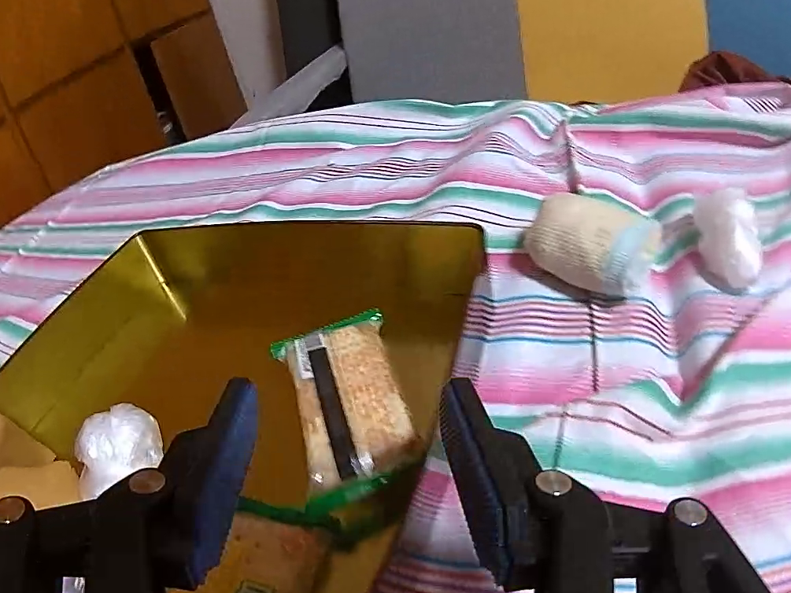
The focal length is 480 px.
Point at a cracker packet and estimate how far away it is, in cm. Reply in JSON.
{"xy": [360, 436], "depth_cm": 18.8}
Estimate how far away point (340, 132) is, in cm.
49.2
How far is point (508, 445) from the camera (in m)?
0.089
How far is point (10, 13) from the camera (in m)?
0.693
